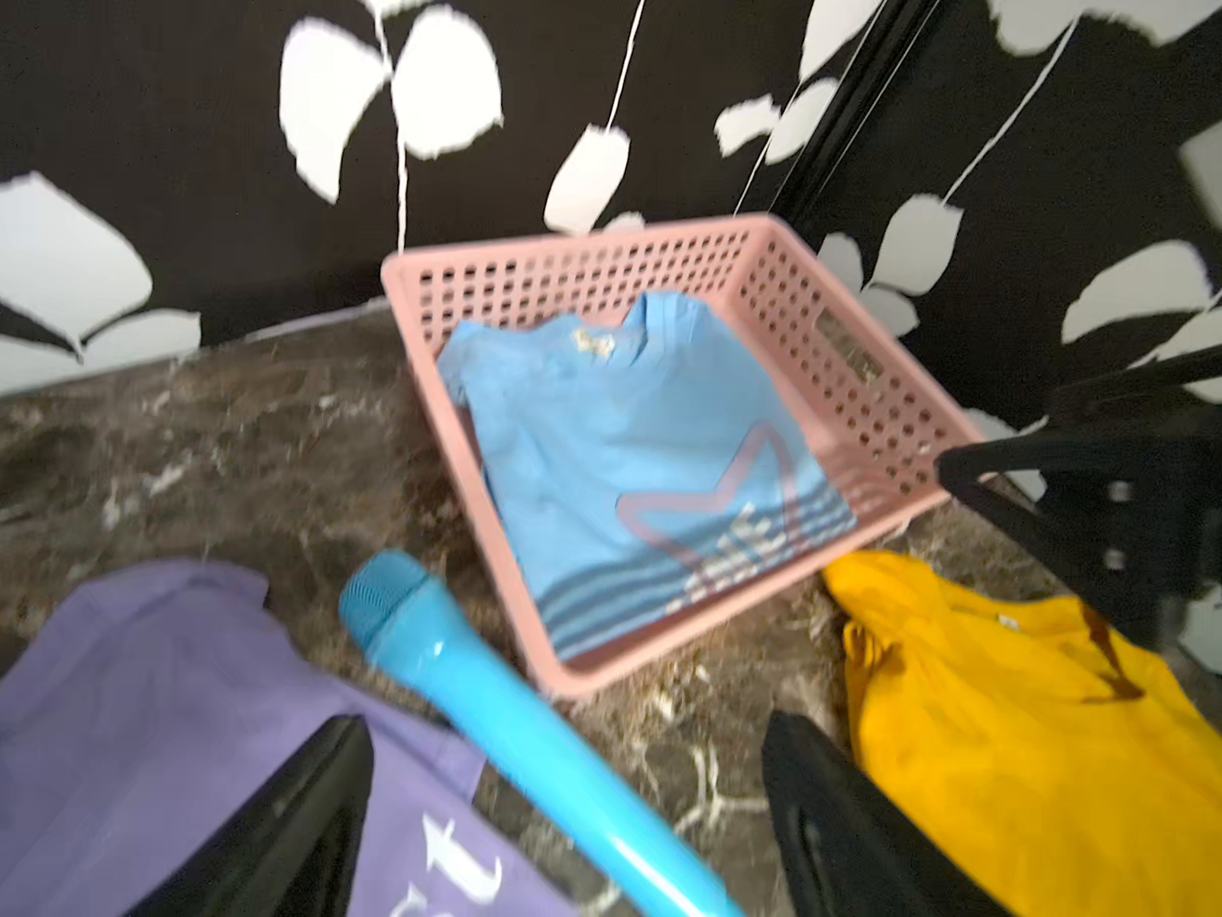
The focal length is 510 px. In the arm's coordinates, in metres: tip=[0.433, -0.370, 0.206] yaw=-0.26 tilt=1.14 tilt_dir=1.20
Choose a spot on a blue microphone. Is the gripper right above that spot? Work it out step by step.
Blue microphone: pixel (402, 616)
Where the gripper would land: (479, 816)
Offset right in the image: about -0.046 m
Offset up in the image: about 0.071 m
Image right, in the arm's axes = (cos(yaw), sin(yaw)) = (cos(-0.26), sin(-0.26)) = (0.966, -0.257)
Image up, in the arm's axes = (-sin(yaw), cos(yaw)) = (0.257, 0.966)
Move = offset right * image right + offset up * image up = -0.046 * (0.966, -0.257) + 0.071 * (0.257, 0.966) = (-0.026, 0.080) m
Target = tip + move = (0.433, -0.370) + (-0.026, 0.080) = (0.407, -0.290) m
Length of the move = sqrt((-0.026)^2 + 0.080^2) = 0.084 m
Lined up (within 0.02 m)? 0.084 >= 0.02, so no
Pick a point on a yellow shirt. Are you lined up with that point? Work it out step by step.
Yellow shirt: pixel (1033, 740)
Where the gripper would land: (479, 816)
Offset right in the image: about 0.328 m
Offset up in the image: about 0.038 m
Image right, in the arm's axes = (cos(yaw), sin(yaw)) = (cos(-0.26), sin(-0.26)) = (0.966, -0.257)
Image up, in the arm's axes = (-sin(yaw), cos(yaw)) = (0.257, 0.966)
Move = offset right * image right + offset up * image up = 0.328 * (0.966, -0.257) + 0.038 * (0.257, 0.966) = (0.327, -0.048) m
Target = tip + move = (0.433, -0.370) + (0.327, -0.048) = (0.760, -0.418) m
Length of the move = sqrt(0.327^2 + (-0.048)^2) = 0.331 m
Lined up (within 0.02 m)? 0.331 >= 0.02, so no
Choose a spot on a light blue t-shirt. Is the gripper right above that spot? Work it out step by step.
Light blue t-shirt: pixel (657, 482)
Where the gripper would land: (479, 816)
Offset right in the image: about 0.096 m
Offset up in the image: about 0.168 m
Image right, in the arm's axes = (cos(yaw), sin(yaw)) = (cos(-0.26), sin(-0.26)) = (0.966, -0.257)
Image up, in the arm's axes = (-sin(yaw), cos(yaw)) = (0.257, 0.966)
Move = offset right * image right + offset up * image up = 0.096 * (0.966, -0.257) + 0.168 * (0.257, 0.966) = (0.136, 0.138) m
Target = tip + move = (0.433, -0.370) + (0.136, 0.138) = (0.569, -0.232) m
Length of the move = sqrt(0.136^2 + 0.138^2) = 0.194 m
Lined up (within 0.02 m)? 0.194 >= 0.02, so no
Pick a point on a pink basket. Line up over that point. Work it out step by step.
Pink basket: pixel (876, 415)
Where the gripper would land: (479, 816)
Offset right in the image: about 0.265 m
Offset up in the image: about 0.229 m
Image right, in the arm's axes = (cos(yaw), sin(yaw)) = (cos(-0.26), sin(-0.26)) = (0.966, -0.257)
Image up, in the arm's axes = (-sin(yaw), cos(yaw)) = (0.257, 0.966)
Move = offset right * image right + offset up * image up = 0.265 * (0.966, -0.257) + 0.229 * (0.257, 0.966) = (0.315, 0.153) m
Target = tip + move = (0.433, -0.370) + (0.315, 0.153) = (0.748, -0.217) m
Length of the move = sqrt(0.315^2 + 0.153^2) = 0.350 m
Lined up before moving (within 0.02 m)? 0.350 >= 0.02, so no
